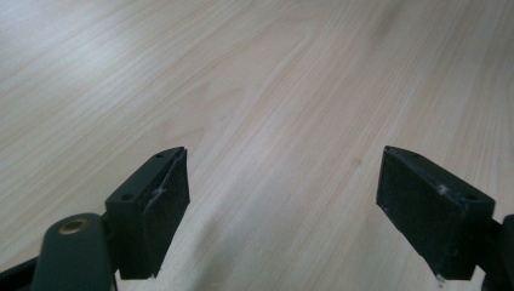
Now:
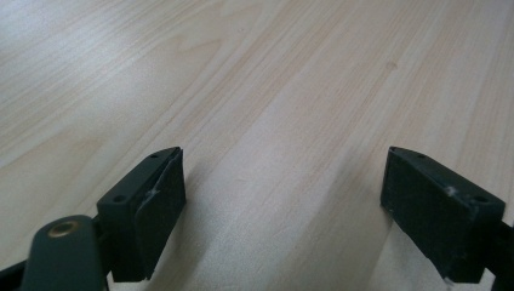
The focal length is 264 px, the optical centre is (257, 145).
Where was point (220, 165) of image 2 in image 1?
[197, 267]
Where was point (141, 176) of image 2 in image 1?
on the gripper
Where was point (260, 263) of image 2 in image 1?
out of view
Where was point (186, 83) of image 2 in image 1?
hidden
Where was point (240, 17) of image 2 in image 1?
[223, 102]
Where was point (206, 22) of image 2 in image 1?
[191, 107]
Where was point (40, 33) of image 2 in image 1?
[36, 116]
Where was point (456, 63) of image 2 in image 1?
hidden
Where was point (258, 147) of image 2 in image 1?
[232, 248]
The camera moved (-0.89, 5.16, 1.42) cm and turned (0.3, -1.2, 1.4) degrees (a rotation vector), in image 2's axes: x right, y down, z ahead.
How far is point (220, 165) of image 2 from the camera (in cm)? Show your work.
Same point in image 1: (197, 267)
Lens distortion: small
With the camera's turn undone = (197, 267) rotated by (-0.3, 1.2, -1.4) degrees = (206, 269)
Parallax in y = 269 - 165 = 104 px
Pixels from centre = 269 - 145 = 124 px
Depth = (focal length · move down - pixels from centre · move ahead) / parallax = (264 · 5.16 - 124 · 1.42) / 104 = (1362.24 - 176.08) / 104 = 1186.16 / 104 = 11.4 cm
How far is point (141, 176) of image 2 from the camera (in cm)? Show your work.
Same point in image 1: it moves with the camera, so can't triangulate
Estimated depth ≈ 7.1 cm
